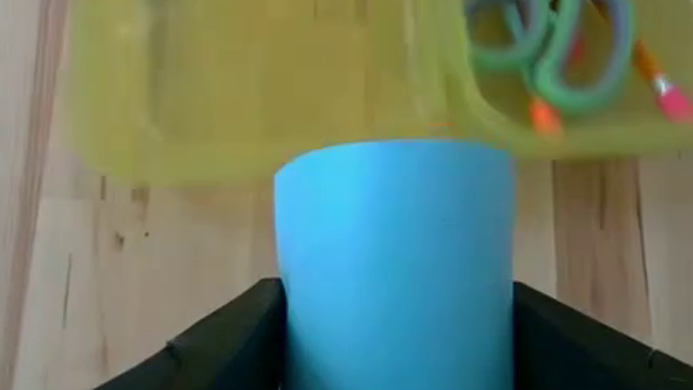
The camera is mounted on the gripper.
- From the camera, how far is the surface at <307, 9>?
- about 10 inches
- From where the camera stands, is the surface at <368, 12> or the surface at <478, 289> closer?
- the surface at <478, 289>
- The surface at <307, 9> is how far from the surface at <159, 261>?
- about 5 inches
- how far away is the surface at <159, 261> from the camera in this shot
- about 9 inches
- From the camera, how far is the surface at <668, 146>?
- about 10 inches
- camera to the surface at <663, 67> distance pls
- about 10 inches
- From where this photo was taken, how far away is the surface at <609, 72>?
- about 10 inches
- What's the straight distance from the surface at <368, 12> over to the surface at <663, 67>?
- about 6 inches
